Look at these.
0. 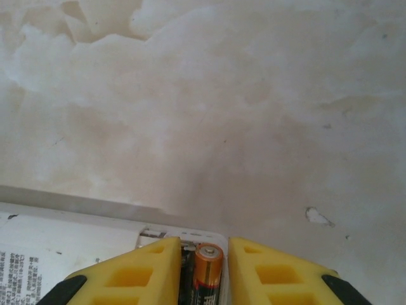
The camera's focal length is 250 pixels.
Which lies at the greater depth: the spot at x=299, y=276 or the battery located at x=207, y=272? the battery located at x=207, y=272
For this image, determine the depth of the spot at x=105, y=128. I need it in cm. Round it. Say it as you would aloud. eleven centimetres
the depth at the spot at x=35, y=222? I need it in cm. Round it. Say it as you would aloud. ten centimetres
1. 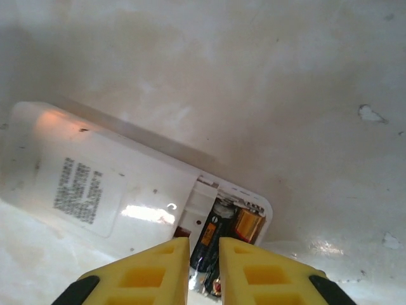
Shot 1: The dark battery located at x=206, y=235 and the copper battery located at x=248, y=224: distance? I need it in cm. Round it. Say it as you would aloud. two centimetres
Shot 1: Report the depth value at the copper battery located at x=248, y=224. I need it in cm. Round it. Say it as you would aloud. ten centimetres
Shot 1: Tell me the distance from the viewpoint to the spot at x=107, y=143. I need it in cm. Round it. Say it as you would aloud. ten centimetres
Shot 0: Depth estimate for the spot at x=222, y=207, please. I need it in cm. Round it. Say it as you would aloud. eleven centimetres
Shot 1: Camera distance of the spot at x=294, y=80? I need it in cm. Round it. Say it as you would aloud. ten centimetres
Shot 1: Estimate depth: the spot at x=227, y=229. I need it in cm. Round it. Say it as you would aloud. ten centimetres
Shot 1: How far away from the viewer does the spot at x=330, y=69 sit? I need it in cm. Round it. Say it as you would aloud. ten centimetres
